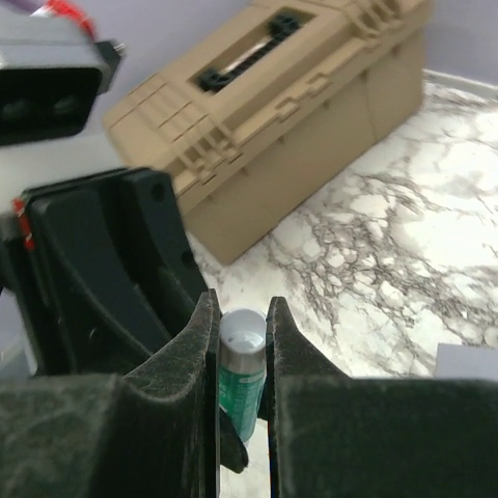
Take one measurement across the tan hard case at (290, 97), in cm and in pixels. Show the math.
True size ~ 26.9 cm
Opposite edges: (228, 21), (346, 165)
Size in the image = sqrt((346 - 228)**2 + (165 - 21)**2) = 186 px
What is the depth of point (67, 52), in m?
0.139
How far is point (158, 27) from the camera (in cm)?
59.8
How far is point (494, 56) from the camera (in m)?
0.593
